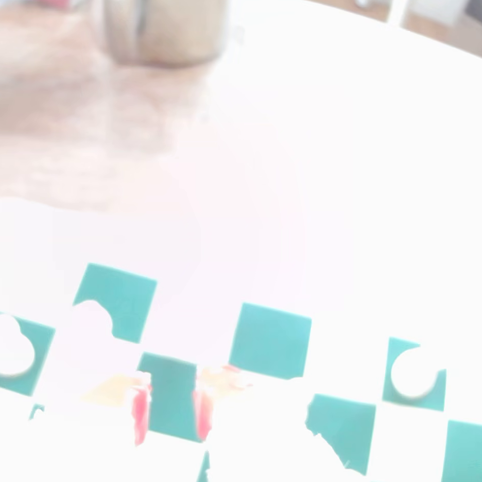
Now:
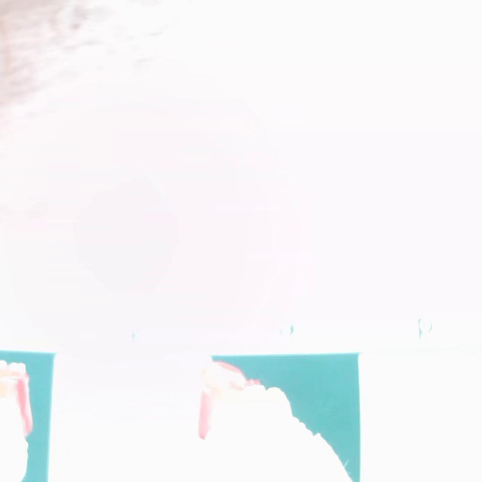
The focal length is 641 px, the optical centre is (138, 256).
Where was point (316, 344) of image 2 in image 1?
[293, 308]
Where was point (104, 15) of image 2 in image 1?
[218, 123]
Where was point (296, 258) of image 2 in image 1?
[292, 267]
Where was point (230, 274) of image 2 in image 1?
[257, 266]
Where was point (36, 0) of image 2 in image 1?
[181, 101]
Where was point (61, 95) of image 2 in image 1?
[188, 159]
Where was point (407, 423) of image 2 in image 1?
[333, 358]
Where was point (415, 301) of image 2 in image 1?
[349, 303]
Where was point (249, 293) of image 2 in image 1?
[265, 276]
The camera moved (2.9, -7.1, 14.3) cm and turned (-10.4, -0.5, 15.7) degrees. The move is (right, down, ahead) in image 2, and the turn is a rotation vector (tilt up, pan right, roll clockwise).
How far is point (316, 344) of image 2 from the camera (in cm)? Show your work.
Match in image 1: (293, 308)
Lens distortion: too large to triangulate
Depth by eye ≈ 15.0 cm
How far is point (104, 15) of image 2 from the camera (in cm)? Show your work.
Match in image 1: (218, 123)
Lens distortion: too large to triangulate
Depth by eye ≈ 19.6 cm
